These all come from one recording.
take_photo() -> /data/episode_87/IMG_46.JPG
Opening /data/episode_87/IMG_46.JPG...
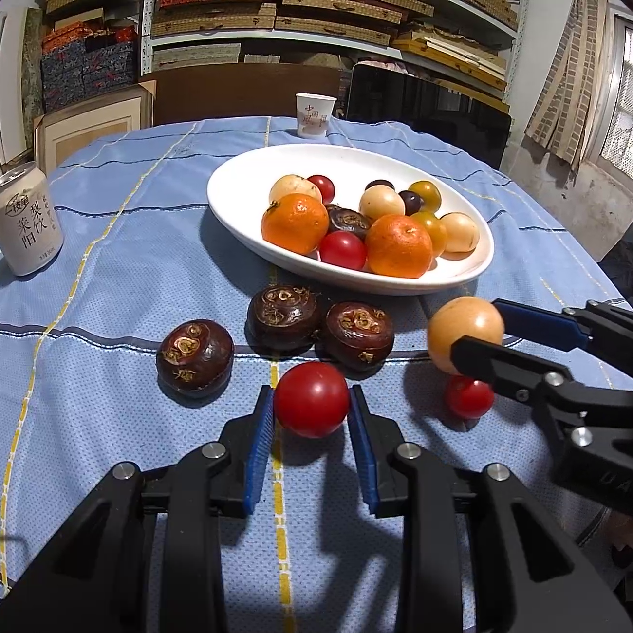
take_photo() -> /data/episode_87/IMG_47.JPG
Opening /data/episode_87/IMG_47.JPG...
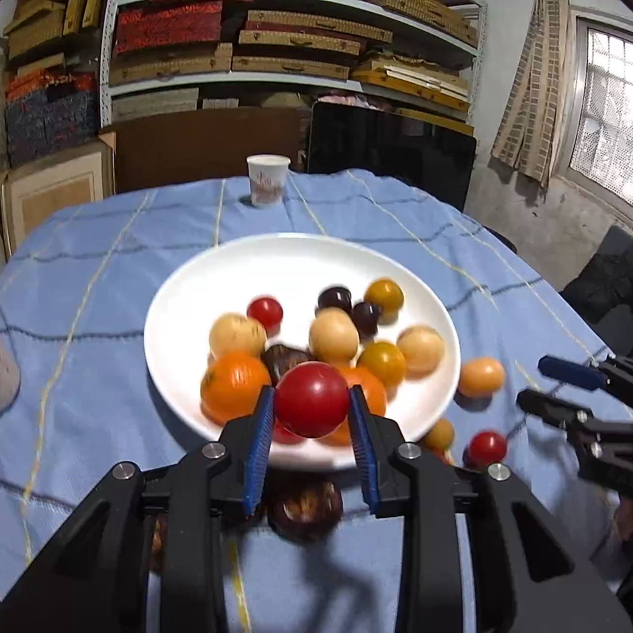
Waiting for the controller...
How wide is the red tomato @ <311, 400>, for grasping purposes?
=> 2.9 cm
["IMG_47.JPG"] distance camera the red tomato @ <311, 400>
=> 10.5 cm
